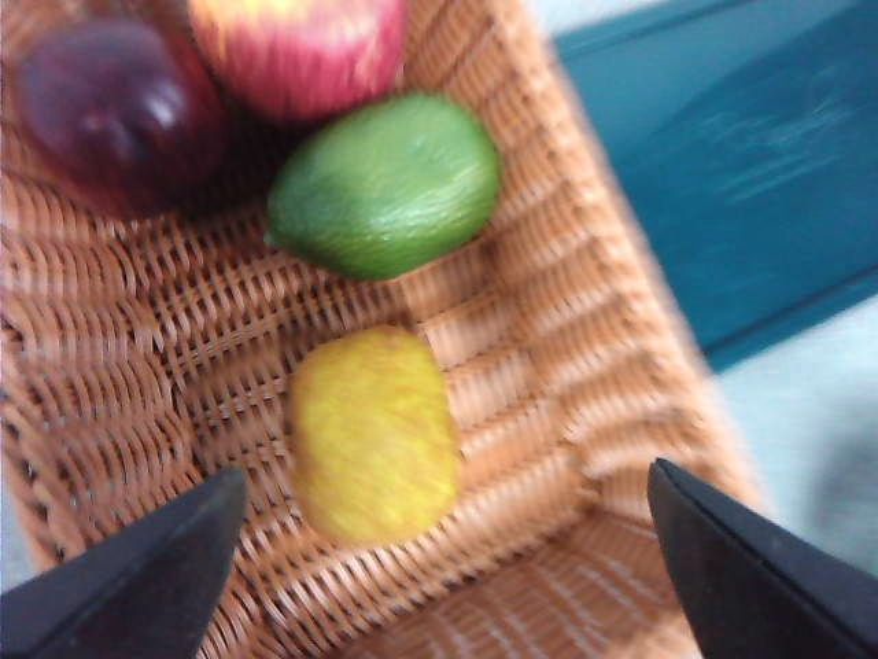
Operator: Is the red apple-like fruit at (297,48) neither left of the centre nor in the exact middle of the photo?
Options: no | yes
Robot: no
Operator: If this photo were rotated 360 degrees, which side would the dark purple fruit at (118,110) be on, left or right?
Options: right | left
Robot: left
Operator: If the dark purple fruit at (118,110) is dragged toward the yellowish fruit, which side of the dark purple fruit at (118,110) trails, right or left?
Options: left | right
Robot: left
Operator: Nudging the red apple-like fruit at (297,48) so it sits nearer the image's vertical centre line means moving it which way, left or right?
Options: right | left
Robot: right
